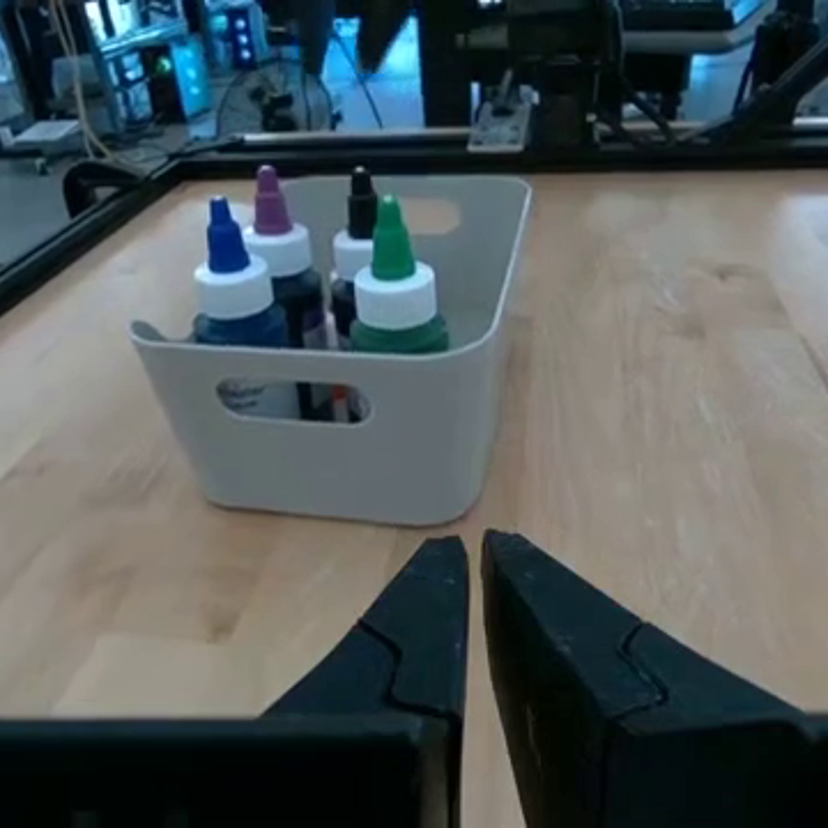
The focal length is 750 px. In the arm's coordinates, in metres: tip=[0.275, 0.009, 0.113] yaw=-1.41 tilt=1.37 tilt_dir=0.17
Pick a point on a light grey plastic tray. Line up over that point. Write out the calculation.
Light grey plastic tray: pixel (387, 470)
Going straight down, the gripper lands: below the image
Offset right in the image ≈ -0.018 m
Offset up in the image ≈ 0.141 m
Image right, in the arm's axes = (cos(yaw), sin(yaw)) = (cos(-1.41), sin(-1.41)) = (0.160, -0.987)
Image up, in the arm's axes = (-sin(yaw), cos(yaw)) = (0.987, 0.160)
Move = offset right × image right + offset up × image up = -0.018 × (0.160, -0.987) + 0.141 × (0.987, 0.160) = (0.136, 0.040) m
Goal = tip + move = (0.275, 0.009) + (0.136, 0.040) = (0.411, 0.049) m
Distance to move = √(0.136² + 0.040²) = 0.142 m
Lined up to begin with (within 0.02 m)? 0.142 ≥ 0.02, so no
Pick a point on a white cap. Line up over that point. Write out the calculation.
White cap: pixel (394, 302)
Going straight down, the gripper lands: below the image
Offset right in the image ≈ -0.012 m
Offset up in the image ≈ 0.144 m
Image right, in the arm's axes = (cos(yaw), sin(yaw)) = (cos(-1.41), sin(-1.41)) = (0.160, -0.987)
Image up, in the arm's axes = (-sin(yaw), cos(yaw)) = (0.987, 0.160)
Move = offset right × image right + offset up × image up = -0.012 × (0.160, -0.987) + 0.144 × (0.987, 0.160) = (0.140, 0.035) m
Goal = tip + move = (0.275, 0.009) + (0.140, 0.035) = (0.415, 0.044) m
Distance to move = √(0.140² + 0.035²) = 0.144 m
Lined up to begin with (within 0.02 m)? 0.144 ≥ 0.02, so no
